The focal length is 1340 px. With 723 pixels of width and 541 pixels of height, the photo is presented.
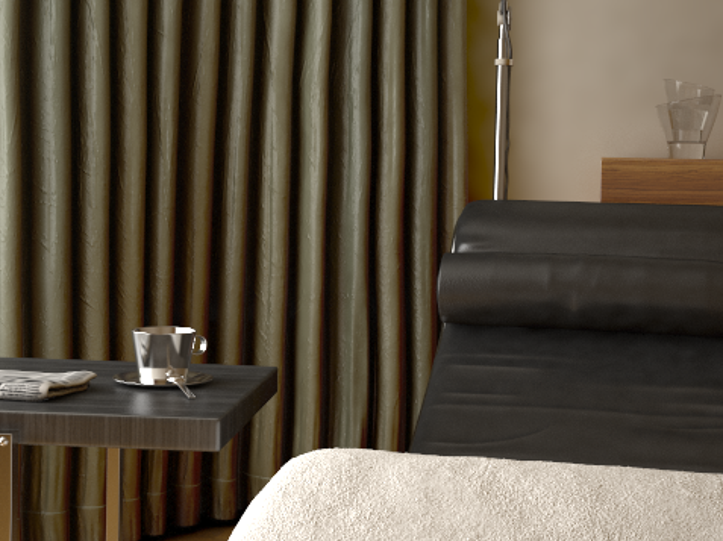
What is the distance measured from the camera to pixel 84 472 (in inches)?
114

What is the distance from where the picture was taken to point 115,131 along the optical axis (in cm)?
294

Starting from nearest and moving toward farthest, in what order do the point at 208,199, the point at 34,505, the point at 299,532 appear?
the point at 299,532 < the point at 34,505 < the point at 208,199

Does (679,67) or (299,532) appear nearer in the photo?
(299,532)

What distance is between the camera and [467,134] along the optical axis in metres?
3.58

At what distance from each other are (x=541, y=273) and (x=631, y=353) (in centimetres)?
21

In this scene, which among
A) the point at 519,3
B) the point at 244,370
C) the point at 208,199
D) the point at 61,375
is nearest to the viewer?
the point at 61,375

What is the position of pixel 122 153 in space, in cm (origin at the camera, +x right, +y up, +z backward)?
(-52, 26, -292)

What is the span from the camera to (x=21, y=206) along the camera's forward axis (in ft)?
9.10

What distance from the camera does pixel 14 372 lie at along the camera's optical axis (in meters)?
1.97

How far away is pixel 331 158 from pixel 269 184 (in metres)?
0.18

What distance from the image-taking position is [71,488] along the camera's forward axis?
2.92 m

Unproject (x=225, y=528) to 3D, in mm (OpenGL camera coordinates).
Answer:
(-323, -610, -3192)

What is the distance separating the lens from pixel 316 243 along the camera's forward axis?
10.4 ft

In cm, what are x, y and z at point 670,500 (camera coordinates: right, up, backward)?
(32, -24, -139)

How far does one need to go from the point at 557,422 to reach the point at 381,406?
109 centimetres

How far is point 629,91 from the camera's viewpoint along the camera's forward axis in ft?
11.4

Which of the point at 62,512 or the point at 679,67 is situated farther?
the point at 679,67

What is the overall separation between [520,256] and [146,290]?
1.00m

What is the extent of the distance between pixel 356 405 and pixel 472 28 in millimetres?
1069

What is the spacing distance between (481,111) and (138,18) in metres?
1.05

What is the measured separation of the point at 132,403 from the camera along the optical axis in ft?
6.01
